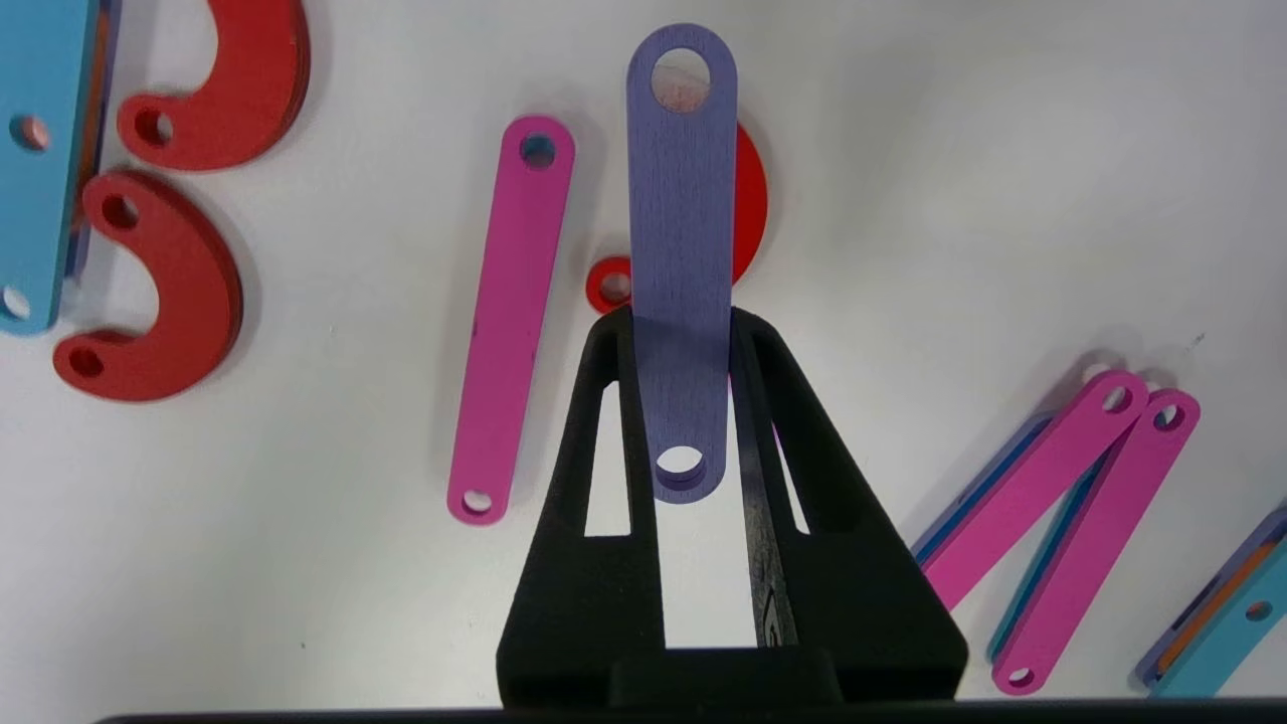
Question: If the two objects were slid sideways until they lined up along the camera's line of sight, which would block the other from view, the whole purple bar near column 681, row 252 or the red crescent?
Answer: the whole purple bar

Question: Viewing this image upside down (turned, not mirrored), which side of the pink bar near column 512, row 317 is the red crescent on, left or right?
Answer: left

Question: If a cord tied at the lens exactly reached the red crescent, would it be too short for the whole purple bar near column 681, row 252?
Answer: no

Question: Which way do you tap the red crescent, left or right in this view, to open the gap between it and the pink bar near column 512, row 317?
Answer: right

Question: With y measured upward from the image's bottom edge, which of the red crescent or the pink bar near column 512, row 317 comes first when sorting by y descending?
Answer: the red crescent

